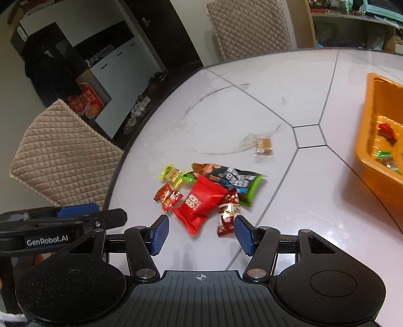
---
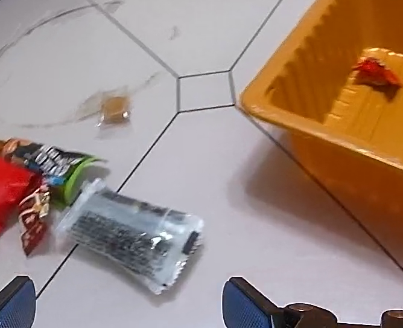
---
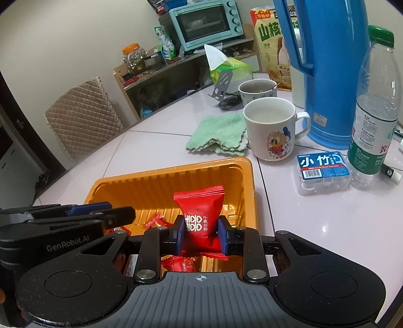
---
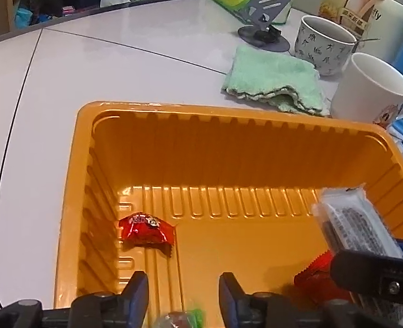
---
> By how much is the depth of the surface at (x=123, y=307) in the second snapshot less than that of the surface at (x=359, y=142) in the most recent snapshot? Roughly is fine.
0.04 m.
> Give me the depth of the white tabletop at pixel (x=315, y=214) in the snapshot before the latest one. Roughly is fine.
0.22 m.
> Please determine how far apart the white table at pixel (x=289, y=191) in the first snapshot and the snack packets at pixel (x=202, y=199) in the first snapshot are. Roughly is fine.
0.11 m.
